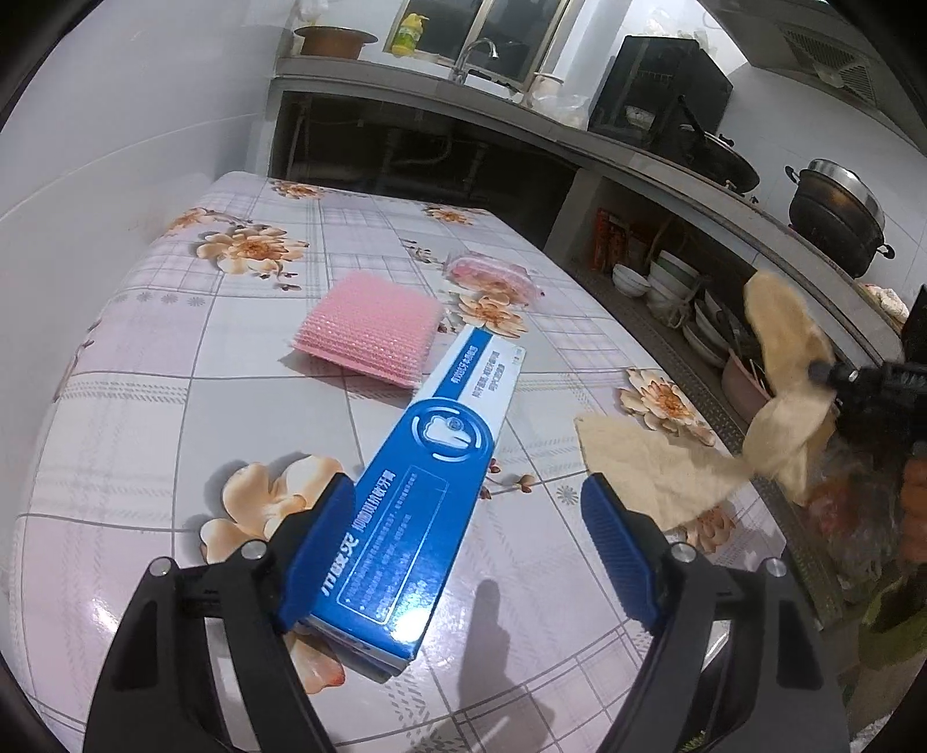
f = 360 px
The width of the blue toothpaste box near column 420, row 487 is 4.3 cm.
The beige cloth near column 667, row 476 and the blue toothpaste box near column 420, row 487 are 21.1 cm apart.
